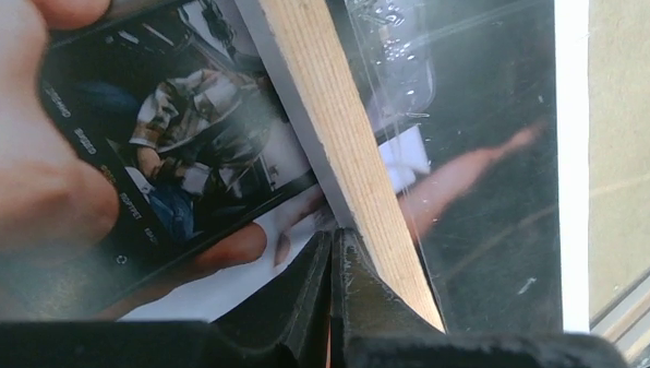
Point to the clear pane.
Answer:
(458, 111)

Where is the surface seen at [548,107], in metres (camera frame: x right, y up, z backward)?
(0.093, 0.032, -0.188)

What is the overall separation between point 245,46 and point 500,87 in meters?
0.099

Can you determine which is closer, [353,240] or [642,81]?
[353,240]

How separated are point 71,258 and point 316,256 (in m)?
0.066

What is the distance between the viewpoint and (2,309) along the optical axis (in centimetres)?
12.7

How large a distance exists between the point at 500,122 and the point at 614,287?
168 millimetres

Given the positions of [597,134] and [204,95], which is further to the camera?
[597,134]

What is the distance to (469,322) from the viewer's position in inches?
8.55

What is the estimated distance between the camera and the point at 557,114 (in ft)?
0.631

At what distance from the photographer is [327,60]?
12.9 cm

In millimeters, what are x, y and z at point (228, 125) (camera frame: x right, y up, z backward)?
(-26, 16, -131)

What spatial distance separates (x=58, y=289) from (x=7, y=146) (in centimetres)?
4.1

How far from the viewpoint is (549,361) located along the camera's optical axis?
3.1cm

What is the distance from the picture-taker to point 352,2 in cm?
13.3

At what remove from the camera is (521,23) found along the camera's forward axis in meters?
0.164

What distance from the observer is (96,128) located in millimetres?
119

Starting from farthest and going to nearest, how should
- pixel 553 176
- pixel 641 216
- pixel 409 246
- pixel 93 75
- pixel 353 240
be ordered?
pixel 641 216, pixel 553 176, pixel 409 246, pixel 353 240, pixel 93 75
